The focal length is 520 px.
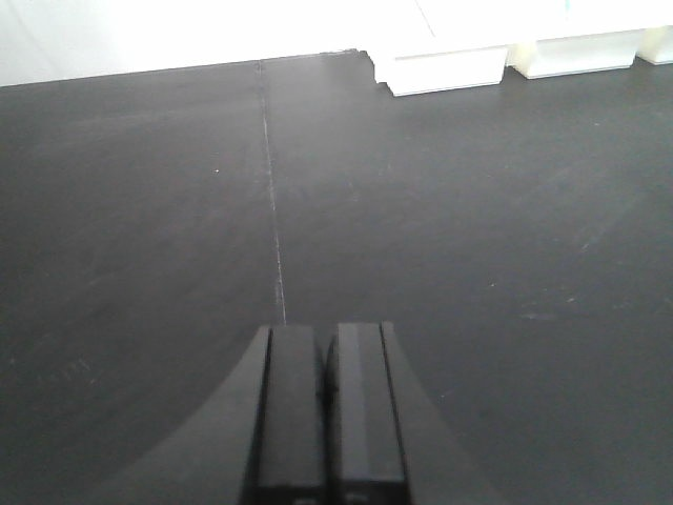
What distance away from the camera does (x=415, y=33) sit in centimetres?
71.0

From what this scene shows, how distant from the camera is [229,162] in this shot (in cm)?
50.7

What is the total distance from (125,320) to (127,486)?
0.952 feet

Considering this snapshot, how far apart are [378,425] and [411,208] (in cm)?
34.4

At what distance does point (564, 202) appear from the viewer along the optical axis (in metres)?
0.41

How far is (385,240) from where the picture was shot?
0.39m

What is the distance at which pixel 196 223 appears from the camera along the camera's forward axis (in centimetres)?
42.3

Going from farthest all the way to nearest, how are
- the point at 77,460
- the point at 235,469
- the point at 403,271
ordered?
the point at 403,271
the point at 77,460
the point at 235,469

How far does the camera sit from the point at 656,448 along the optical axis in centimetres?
24.0

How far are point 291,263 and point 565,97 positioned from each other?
38.4cm

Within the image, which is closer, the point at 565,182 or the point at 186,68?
the point at 565,182

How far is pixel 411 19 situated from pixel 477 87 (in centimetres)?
20.4

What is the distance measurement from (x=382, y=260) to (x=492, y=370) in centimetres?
11.2

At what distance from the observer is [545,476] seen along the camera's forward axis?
0.23m

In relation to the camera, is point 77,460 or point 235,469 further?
point 77,460

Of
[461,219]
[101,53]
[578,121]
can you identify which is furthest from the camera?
[101,53]

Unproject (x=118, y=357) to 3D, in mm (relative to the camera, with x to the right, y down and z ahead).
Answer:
(-123, 76, 310)

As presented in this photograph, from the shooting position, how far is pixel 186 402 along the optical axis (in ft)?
0.92

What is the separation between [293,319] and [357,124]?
29.0 centimetres

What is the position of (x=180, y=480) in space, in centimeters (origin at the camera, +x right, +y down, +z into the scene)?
(-1.8, 3.2, 6.7)

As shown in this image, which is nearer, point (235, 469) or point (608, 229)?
point (235, 469)

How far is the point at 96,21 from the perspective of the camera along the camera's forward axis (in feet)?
2.35

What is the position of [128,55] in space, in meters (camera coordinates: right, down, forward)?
(-0.279, -0.248, 0.746)
